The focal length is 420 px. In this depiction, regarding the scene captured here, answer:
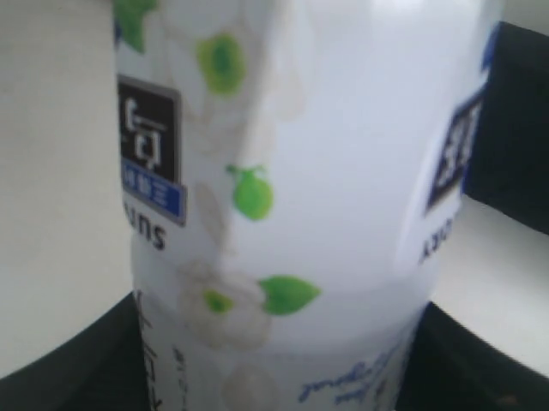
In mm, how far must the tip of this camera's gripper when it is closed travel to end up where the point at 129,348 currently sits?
45

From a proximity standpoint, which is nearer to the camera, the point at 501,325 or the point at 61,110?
the point at 61,110

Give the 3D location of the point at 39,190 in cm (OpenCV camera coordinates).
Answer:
(-13.4, 0.0, 24.5)

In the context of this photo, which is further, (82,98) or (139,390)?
(82,98)

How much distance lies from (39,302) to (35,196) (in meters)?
0.067

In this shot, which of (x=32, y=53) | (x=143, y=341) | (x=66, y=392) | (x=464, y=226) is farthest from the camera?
(x=464, y=226)

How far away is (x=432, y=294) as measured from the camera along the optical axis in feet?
0.961

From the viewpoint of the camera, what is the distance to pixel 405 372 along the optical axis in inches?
3.76

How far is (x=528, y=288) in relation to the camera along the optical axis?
0.304 meters

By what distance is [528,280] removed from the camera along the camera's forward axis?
0.302 m

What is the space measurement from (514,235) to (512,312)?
5.9cm

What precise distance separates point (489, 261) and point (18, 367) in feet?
1.036

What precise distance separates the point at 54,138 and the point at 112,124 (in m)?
0.033

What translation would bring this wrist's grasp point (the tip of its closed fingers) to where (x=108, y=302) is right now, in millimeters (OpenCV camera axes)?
(-102, 38, 145)

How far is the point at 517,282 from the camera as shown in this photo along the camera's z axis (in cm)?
30.1

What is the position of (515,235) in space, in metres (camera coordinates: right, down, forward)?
(0.166, 0.030, 0.293)

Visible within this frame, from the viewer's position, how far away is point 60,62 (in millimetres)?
232

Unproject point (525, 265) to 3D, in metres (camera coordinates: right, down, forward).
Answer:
(0.177, 0.052, 0.299)

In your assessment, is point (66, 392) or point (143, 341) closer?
point (66, 392)

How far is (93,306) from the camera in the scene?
26.4cm

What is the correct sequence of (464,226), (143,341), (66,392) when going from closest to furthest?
(66,392) → (143,341) → (464,226)

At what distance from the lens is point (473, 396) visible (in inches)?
2.64

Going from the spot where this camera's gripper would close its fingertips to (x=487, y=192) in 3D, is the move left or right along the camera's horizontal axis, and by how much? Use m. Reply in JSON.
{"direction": "right", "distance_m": 0.138}

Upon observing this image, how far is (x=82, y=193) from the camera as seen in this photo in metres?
0.248

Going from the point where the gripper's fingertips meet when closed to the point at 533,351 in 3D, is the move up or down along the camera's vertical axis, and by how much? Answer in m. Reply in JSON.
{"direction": "down", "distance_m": 0.088}

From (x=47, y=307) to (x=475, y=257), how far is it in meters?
0.279

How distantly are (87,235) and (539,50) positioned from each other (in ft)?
0.945
